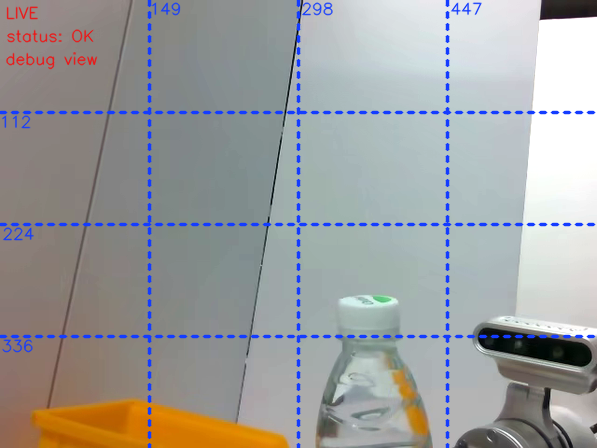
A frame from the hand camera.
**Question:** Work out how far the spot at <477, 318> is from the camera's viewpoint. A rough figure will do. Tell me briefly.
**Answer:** Depth: 83 centimetres.

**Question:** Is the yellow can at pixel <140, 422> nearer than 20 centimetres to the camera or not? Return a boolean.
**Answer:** false

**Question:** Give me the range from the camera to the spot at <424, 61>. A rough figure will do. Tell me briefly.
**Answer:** Roughly 93 centimetres from the viewpoint.

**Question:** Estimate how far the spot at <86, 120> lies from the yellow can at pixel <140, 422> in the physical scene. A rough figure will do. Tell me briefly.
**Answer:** I'd say 32 centimetres.

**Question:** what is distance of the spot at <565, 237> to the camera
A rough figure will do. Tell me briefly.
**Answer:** I'd estimate 198 centimetres.

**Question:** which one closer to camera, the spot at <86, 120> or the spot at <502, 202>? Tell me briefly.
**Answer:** Should be the spot at <86, 120>.

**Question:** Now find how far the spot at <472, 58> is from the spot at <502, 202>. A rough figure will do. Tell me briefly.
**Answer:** I'd say 24 centimetres.

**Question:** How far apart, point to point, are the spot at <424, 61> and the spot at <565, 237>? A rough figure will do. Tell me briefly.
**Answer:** About 131 centimetres, straight-line.

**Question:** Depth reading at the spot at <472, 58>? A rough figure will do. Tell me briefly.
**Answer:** Approximately 91 centimetres.

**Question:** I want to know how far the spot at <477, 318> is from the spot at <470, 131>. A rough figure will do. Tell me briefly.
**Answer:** Around 28 centimetres, point to point.

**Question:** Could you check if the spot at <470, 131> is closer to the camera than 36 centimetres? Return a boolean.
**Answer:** false

